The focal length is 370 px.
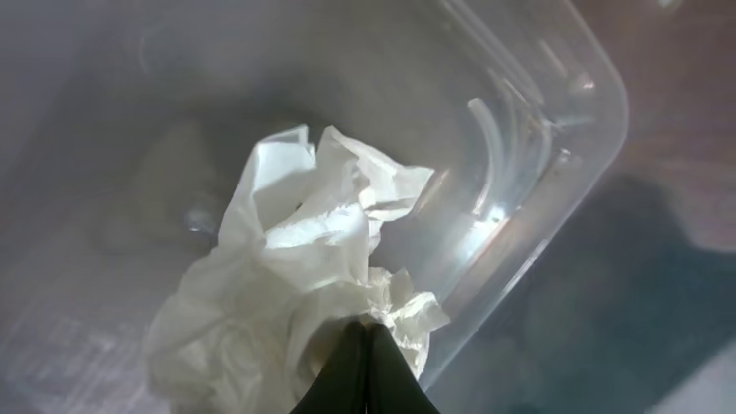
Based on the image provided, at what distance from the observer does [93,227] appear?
0.116 m

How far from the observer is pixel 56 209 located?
112 millimetres

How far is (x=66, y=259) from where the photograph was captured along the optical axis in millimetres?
116

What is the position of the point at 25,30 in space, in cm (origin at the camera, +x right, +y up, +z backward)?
(-8.8, 4.6, -9.7)

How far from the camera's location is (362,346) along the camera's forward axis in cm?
7.9

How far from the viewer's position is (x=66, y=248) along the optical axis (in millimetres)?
116

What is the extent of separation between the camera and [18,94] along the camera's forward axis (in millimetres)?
100

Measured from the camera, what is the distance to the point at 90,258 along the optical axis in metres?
0.118

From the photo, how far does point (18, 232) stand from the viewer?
0.111 m

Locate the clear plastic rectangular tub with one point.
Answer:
[576,104]

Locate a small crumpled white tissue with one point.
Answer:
(300, 265)

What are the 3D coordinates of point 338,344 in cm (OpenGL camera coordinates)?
(-0.6, -3.0, -8.0)
